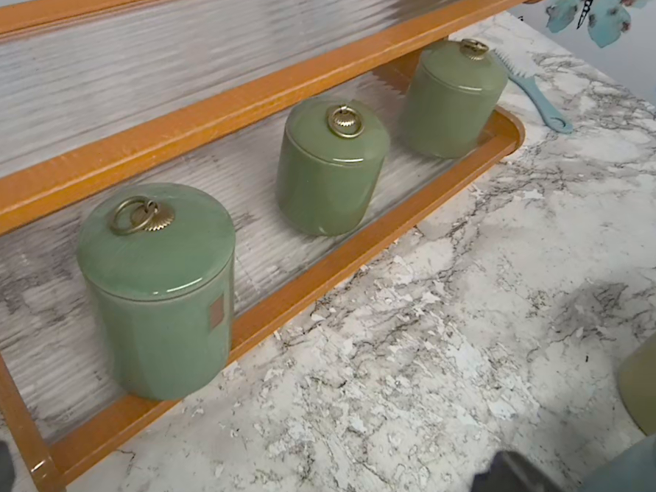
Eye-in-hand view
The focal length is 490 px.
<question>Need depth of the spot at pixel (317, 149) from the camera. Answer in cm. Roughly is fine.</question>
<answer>Roughly 33 centimeters.</answer>
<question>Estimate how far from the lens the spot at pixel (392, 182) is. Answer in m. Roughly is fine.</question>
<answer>Estimated at 0.46 meters.</answer>
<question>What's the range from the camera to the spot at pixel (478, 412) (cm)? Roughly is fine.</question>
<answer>It's roughly 35 centimeters from the lens.</answer>
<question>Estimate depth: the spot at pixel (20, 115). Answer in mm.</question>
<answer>Its depth is about 203 millimeters.</answer>
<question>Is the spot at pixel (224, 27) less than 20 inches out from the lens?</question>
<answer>Yes</answer>
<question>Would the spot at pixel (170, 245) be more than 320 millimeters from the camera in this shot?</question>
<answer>No</answer>
